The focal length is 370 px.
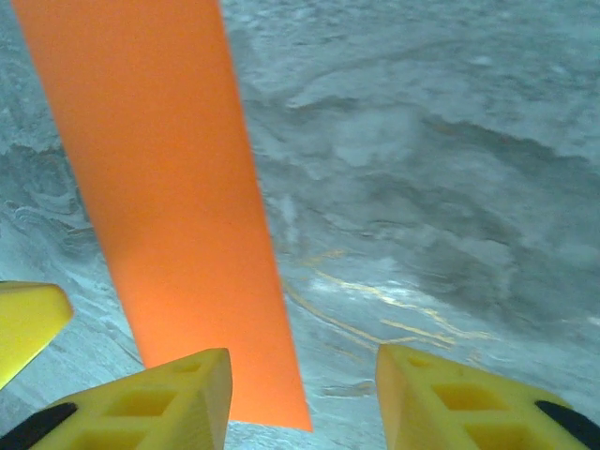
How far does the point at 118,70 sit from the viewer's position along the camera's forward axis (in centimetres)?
13.8

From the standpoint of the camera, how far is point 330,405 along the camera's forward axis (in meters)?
0.143

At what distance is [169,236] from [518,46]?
13.6 centimetres

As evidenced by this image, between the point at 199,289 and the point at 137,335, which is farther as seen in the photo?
the point at 137,335

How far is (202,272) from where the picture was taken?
0.503 feet

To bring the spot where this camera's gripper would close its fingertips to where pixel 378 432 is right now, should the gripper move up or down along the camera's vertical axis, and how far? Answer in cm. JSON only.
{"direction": "down", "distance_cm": 4.2}

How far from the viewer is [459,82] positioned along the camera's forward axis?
0.085 metres

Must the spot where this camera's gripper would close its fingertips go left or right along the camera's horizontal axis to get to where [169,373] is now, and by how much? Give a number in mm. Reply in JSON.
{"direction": "left", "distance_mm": 28}

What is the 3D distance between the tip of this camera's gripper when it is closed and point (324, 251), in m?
0.038

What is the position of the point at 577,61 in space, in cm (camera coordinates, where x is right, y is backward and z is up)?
(5.6, -7.4, 3.4)

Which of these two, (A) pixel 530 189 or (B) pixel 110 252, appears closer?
(A) pixel 530 189

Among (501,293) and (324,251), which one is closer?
(501,293)

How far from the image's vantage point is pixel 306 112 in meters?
0.107

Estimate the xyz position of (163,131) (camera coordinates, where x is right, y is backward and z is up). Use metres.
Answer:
(-0.052, -0.137, 0.035)

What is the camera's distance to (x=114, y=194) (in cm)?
16.5

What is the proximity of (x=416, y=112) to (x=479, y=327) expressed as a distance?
0.062m

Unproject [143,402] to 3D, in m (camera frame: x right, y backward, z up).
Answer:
(-0.031, -0.072, -0.035)

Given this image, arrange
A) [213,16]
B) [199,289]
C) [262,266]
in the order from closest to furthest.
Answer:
[213,16], [262,266], [199,289]

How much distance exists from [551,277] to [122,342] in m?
0.210

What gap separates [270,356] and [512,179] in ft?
0.364

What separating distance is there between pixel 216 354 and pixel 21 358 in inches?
3.40

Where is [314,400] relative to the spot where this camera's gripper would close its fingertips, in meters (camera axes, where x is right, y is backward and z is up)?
(0.004, -0.054, -0.035)

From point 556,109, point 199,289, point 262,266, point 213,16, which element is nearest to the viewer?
point 556,109

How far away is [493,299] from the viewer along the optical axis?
0.323 feet

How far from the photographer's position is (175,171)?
0.461 feet

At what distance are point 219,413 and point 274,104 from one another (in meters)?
0.085

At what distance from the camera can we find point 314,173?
0.368 ft
